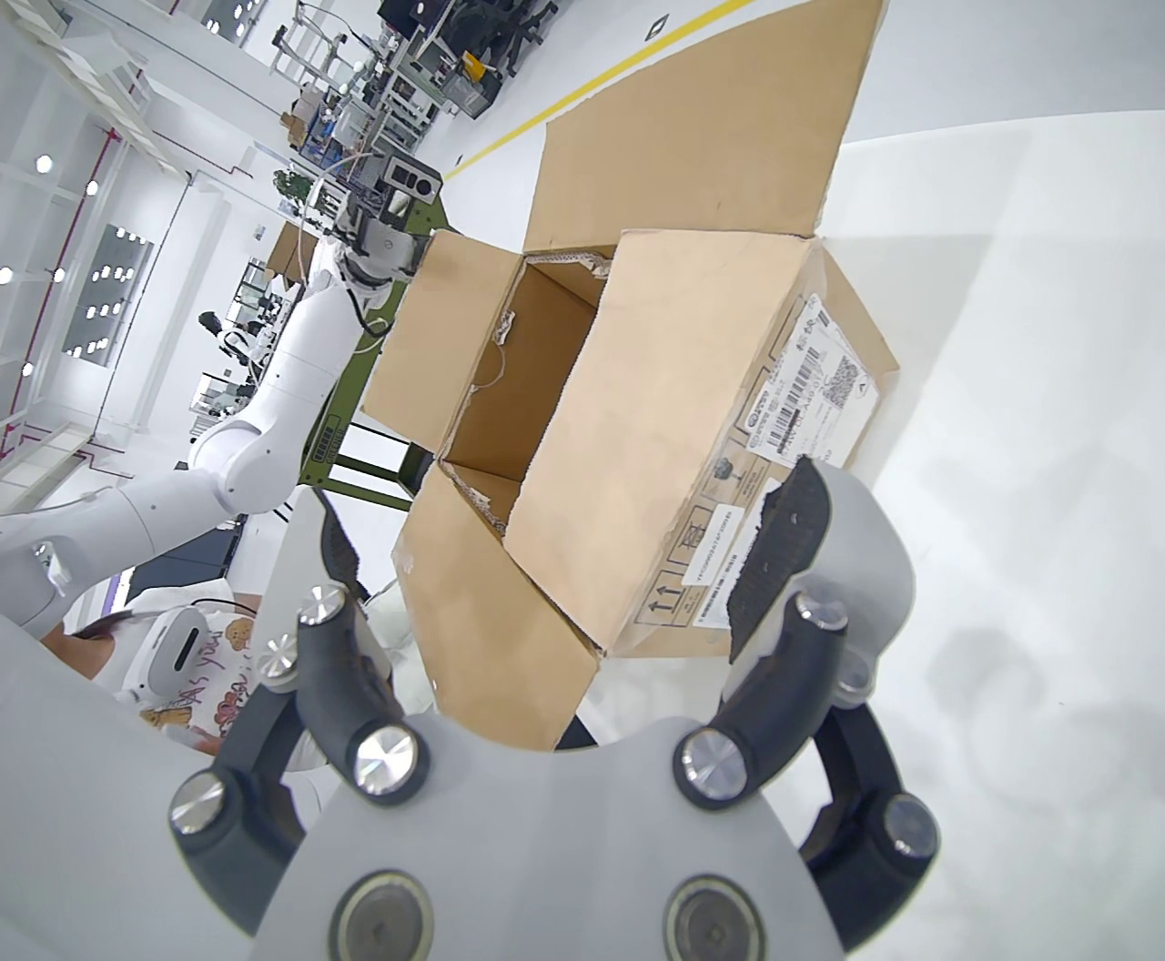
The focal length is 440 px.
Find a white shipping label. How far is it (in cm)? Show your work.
Location: (815, 405)
Edge pixels: (783, 464), (847, 340)
Size in pixels = √((847 − 783)² + (464 − 340)²) = 140 px
True size ≈ 8.3 cm
Depth = focal length × true size / size in pixels = 440 × 8.3 / 140 = 26.1 cm
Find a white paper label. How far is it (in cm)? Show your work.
Location: (714, 545)
Edge pixels: (695, 585), (733, 506)
Size in pixels = √((733 − 695)² + (585 − 506)²) = 88 px
True size ≈ 5.1 cm
Depth = focal length × true size / size in pixels = 440 × 5.1 / 88 = 25.5 cm
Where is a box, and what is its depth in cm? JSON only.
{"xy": [592, 385], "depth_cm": 28.6}
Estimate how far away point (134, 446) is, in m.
5.089
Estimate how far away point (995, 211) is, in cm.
26.4
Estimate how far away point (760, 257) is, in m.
0.213
